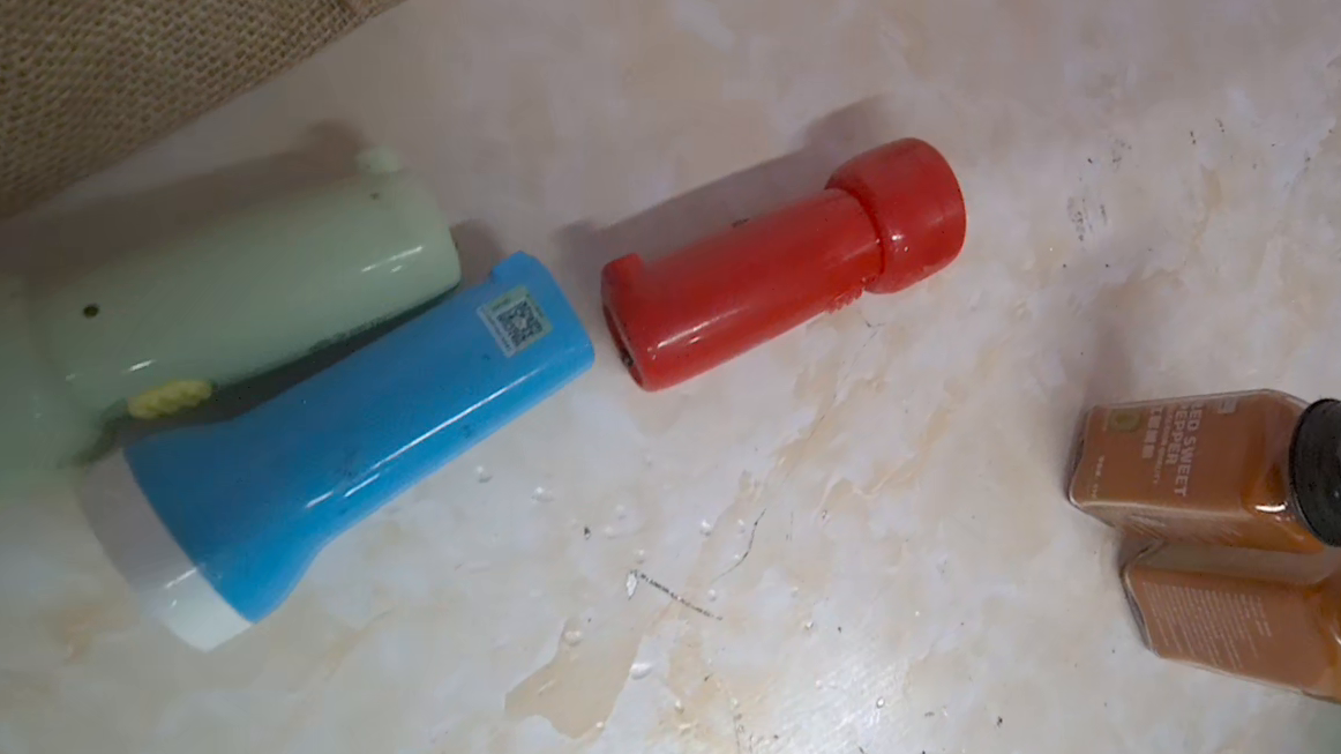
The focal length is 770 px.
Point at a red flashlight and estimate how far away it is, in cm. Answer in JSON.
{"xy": [694, 304], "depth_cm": 23.0}
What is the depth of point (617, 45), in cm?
26.2
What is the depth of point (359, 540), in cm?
21.8
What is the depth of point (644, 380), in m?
0.23
